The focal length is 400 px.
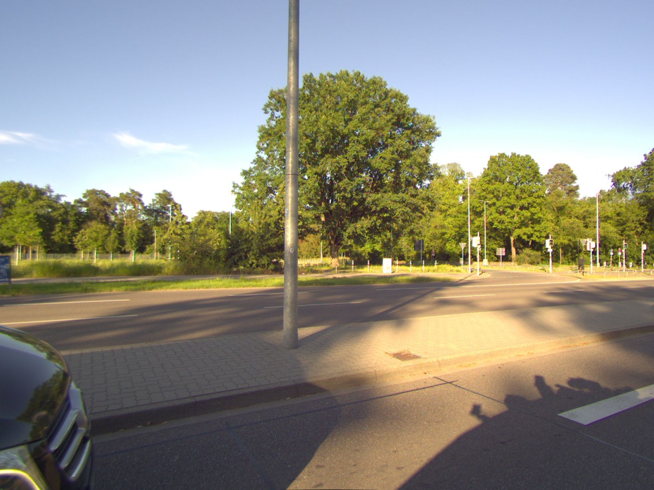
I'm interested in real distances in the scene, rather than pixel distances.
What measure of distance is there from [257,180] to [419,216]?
16.7m

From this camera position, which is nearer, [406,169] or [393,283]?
[393,283]

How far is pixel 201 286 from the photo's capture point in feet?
52.7

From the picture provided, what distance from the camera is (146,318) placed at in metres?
8.07

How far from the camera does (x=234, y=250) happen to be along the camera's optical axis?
28.2 m

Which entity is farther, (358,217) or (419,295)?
(358,217)

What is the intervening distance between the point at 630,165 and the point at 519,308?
8912cm

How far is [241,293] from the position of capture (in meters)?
13.0

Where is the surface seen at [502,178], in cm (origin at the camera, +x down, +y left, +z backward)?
(-1209, -3325, -7574)

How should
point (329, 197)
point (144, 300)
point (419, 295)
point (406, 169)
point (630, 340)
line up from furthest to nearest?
1. point (329, 197)
2. point (406, 169)
3. point (419, 295)
4. point (144, 300)
5. point (630, 340)

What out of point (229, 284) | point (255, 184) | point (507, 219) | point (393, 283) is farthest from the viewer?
point (507, 219)

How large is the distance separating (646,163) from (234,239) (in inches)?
3310

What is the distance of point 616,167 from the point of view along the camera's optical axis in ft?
257

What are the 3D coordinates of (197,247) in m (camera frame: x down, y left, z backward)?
(0.15, 8.01, -24.88)

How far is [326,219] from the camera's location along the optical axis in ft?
135

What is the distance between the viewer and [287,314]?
880 centimetres

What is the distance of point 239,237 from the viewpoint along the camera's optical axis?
2835 centimetres

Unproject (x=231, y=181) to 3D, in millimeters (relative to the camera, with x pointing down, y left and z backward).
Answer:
(-6671, 10479, -44277)

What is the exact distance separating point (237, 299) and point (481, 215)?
242ft

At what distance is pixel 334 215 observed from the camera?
42.0m

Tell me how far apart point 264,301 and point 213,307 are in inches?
70.5

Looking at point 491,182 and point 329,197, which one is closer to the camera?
point 329,197

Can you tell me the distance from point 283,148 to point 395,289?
10.3 metres
